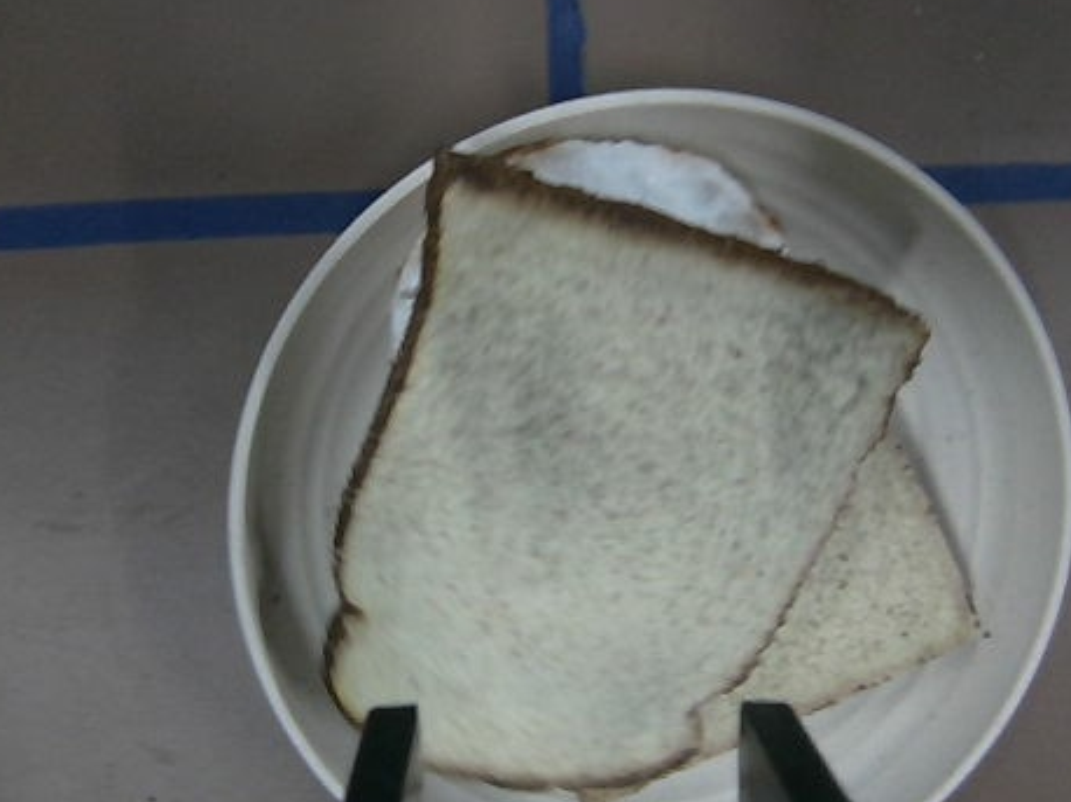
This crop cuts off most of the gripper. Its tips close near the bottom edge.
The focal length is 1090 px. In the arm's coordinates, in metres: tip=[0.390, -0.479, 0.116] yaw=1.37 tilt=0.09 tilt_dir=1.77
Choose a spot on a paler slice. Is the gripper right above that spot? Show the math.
Paler slice: pixel (894, 620)
Going straight down, the gripper lands at: (521, 607)
Offset right in the picture: about 0.092 m
Offset up in the picture: about -0.012 m
Picture right, in the arm's axes = (cos(yaw), sin(yaw)) = (cos(1.37), sin(1.37)) = (0.199, 0.980)
Picture up, in the arm's axes = (-sin(yaw), cos(yaw)) = (-0.980, 0.199)
Move = offset right * picture right + offset up * picture up = 0.092 * (0.199, 0.980) + (-0.012) * (-0.980, 0.199) = (0.030, 0.088) m
Target = tip + move = (0.390, -0.479) + (0.030, 0.088) = (0.420, -0.391) m
Length of the move = sqrt(0.030^2 + 0.088^2) = 0.093 m
Lined up (within 0.02 m)? 0.093 >= 0.02, so no
